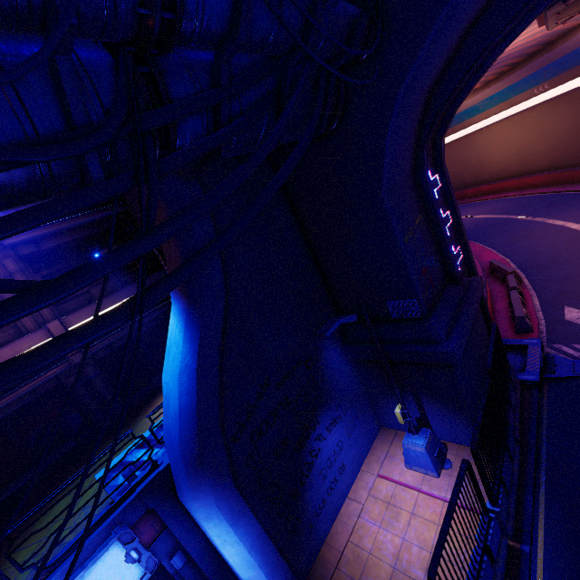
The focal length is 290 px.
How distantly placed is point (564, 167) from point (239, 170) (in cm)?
3677

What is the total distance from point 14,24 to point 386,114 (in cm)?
638

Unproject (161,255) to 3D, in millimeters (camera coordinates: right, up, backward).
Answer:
(-5797, 1577, -13109)

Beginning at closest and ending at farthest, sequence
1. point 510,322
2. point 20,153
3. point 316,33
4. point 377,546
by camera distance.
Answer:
point 20,153 → point 316,33 → point 377,546 → point 510,322

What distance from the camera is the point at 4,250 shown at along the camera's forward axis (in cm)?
1019

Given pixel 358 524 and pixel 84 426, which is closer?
pixel 358 524

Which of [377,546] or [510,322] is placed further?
[510,322]

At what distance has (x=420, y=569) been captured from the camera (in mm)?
7051

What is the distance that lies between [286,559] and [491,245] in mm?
24174

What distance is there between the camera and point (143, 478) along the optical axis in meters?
7.17

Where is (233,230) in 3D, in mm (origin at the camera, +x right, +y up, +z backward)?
(-750, 786, -3838)

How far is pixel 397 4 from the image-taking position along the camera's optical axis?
18.3 ft

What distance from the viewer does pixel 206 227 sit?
6820 millimetres

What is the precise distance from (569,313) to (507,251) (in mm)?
9123

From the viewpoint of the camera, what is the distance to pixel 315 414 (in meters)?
8.97

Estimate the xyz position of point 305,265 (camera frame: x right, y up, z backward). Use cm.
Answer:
(52, 82, -954)

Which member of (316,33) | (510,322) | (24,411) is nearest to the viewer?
(316,33)

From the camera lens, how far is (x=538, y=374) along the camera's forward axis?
10133 mm

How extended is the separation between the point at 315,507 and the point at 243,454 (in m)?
3.31

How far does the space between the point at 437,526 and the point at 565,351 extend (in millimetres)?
8386

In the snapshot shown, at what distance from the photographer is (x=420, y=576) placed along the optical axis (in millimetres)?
6938

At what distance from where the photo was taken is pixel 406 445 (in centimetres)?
916

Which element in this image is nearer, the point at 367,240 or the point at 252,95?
the point at 252,95
